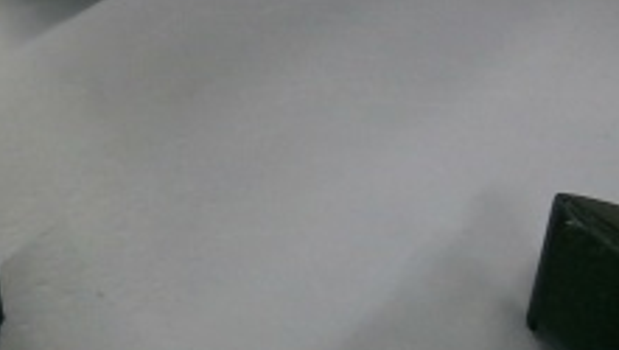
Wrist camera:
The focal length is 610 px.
Input: Tell me the distance between the camera and the surface at 194,35. (in centimeters)
Output: approximately 12.6 cm
Input: Tell me the distance between the camera and the surface at 393,225. (in centimeters)
Output: approximately 11.0 cm
Input: Tell me the distance between the camera and the surface at 208,250. (in centimeters)
Output: approximately 10.3 cm
Input: Tell me the distance between the camera and the surface at 281,107. (in centimeters)
Output: approximately 12.0 cm
Input: Tell me the distance between the camera and the surface at 12,295. (in centimeters)
Output: approximately 9.4 cm
Input: Tell me the distance between the camera and the surface at 421,12. (in centimeters)
Output: approximately 13.8 cm
